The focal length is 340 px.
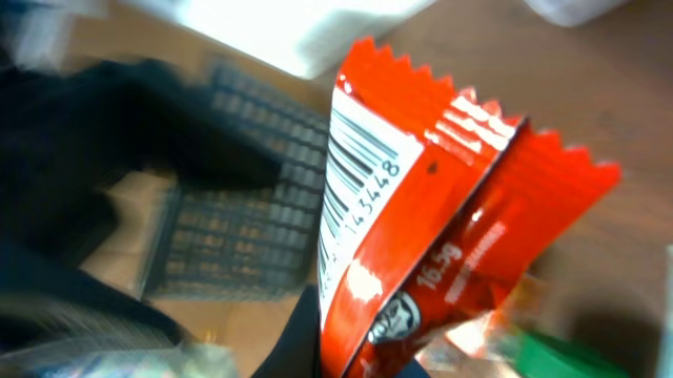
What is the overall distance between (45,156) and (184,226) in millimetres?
401

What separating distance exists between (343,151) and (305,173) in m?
0.528

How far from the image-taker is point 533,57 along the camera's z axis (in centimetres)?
33.6

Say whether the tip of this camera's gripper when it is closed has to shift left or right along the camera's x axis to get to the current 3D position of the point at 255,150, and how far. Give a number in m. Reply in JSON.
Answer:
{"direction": "left", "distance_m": 0.031}

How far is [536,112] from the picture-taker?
0.317 m

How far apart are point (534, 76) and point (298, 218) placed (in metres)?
0.406

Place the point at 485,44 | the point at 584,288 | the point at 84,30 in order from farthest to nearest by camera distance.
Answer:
the point at 84,30
the point at 485,44
the point at 584,288

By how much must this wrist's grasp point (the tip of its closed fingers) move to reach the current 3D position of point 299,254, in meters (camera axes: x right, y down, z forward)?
(-0.060, 0.085, 0.512)

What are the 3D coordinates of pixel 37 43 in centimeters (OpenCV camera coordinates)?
(-66.0, -32.1, 75.4)

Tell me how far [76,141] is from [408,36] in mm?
528

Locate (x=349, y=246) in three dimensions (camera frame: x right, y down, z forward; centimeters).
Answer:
(0.3, 1.1, 6.6)

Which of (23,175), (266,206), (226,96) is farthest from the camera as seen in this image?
(266,206)

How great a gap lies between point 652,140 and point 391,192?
0.904 feet

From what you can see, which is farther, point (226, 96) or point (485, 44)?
point (226, 96)

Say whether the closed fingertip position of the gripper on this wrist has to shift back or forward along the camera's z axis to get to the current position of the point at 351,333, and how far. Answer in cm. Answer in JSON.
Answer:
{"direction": "back", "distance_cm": 3.4}

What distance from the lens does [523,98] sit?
0.334 metres

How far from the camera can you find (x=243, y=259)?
0.551 metres

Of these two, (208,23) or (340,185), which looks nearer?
(340,185)

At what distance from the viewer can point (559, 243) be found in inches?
10.60

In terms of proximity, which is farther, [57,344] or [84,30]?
[84,30]

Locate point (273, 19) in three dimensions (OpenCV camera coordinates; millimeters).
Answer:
(-136, -387, 781)

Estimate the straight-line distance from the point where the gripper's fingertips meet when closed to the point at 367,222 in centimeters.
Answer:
4.2

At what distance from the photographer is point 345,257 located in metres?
0.066

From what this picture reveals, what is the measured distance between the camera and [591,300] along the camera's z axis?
24.1 cm

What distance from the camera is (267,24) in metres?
0.810

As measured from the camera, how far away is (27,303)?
7.9 cm

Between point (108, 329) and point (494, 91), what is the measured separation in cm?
39.0
